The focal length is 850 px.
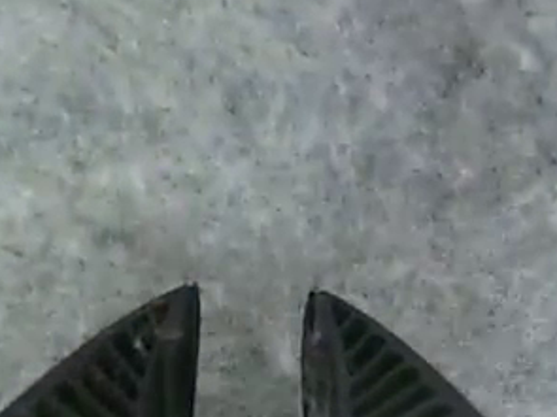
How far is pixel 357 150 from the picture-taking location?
14.2 centimetres

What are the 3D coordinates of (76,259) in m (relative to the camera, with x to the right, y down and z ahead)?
(-0.031, 0.008, 0.132)

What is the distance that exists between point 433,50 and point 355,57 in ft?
0.046

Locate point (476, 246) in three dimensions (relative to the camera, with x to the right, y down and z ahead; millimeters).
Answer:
(34, 7, 148)

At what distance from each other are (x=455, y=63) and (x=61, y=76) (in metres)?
0.066

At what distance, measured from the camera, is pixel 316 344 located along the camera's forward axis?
120 millimetres

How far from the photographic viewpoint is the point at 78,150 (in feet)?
0.431

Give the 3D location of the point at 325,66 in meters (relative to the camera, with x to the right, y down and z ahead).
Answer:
(0.008, -0.024, 0.140)

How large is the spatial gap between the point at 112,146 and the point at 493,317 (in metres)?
0.072

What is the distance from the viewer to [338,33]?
141 mm

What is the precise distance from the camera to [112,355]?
0.114 metres

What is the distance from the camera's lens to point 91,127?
13.2cm

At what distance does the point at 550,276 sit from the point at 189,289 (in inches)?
2.54

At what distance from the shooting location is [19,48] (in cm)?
12.9

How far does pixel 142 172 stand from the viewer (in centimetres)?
13.4

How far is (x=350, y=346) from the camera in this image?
0.120 meters
